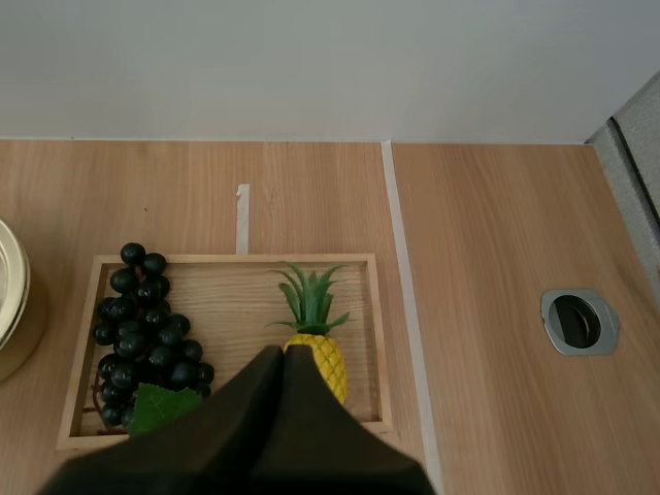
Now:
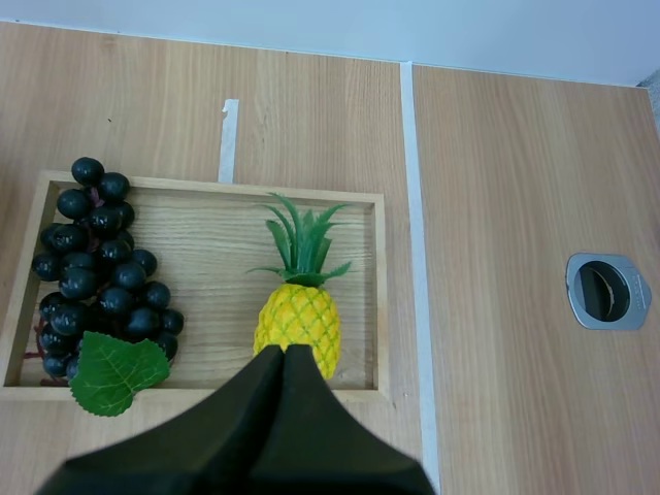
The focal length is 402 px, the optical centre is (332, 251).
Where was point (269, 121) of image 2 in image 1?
[275, 199]
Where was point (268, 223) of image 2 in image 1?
[280, 285]
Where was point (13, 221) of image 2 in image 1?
[71, 298]
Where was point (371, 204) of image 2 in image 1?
[365, 262]
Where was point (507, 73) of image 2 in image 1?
[472, 142]
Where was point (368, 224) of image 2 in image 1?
[364, 279]
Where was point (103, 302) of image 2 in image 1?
[151, 359]
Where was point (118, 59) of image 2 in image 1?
[150, 160]
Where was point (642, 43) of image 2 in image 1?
[577, 113]
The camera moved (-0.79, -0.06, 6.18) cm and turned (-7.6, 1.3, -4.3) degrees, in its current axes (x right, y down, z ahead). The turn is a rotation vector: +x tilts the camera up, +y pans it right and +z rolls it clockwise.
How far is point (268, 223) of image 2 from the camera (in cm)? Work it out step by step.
In image 1: (280, 285)
Lens distortion: small
Corrected for the turn = (280, 285) rotated by (7.6, -1.3, 4.3) degrees = (270, 227)
Shift in y = 227 - 223 = 4 px, too small to triangulate
Depth ≈ 26.2 cm
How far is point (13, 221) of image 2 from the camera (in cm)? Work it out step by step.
In image 1: (71, 298)
Lens distortion: small
Corrected for the turn = (71, 298) rotated by (7.6, -1.3, 4.3) degrees = (58, 225)
Shift in x = 58 - 13 = 45 px
Pixels from centre = 58 - 332 = -274 px
Depth = (focal length × move right - pixels from centre × move ahead) / shift = (402 × (-0.79) - (-274) × 6.18) / 45 = (-317.58 - (-1693.32)) / 45 = 1375.74 / 45 = 30.6 cm
